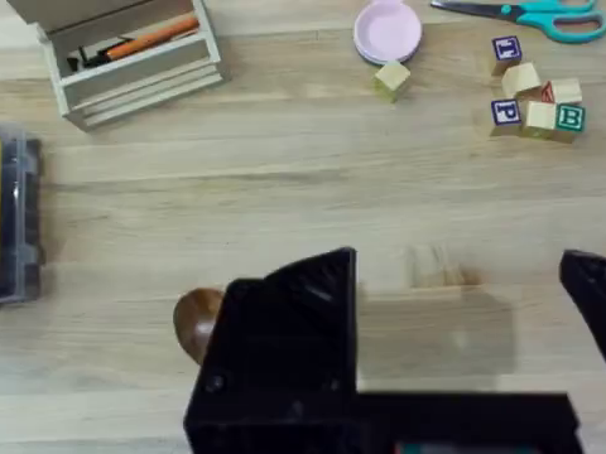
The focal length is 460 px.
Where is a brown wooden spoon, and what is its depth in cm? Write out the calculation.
Location: (198, 304)
Endpoints: (183, 349), (203, 289)
Span in pixels = sqrt((203 - 183)^2 + (349 - 289)^2) = 63 px
True span ≈ 6.3 cm
Depth = focal length * true span / span in pixels = 460 * 6.3 / 63 = 46.0 cm
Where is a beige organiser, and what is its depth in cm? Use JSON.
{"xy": [105, 92], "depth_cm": 55.0}
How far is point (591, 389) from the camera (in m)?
0.460
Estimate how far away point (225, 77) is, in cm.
55.1
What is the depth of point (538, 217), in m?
0.503
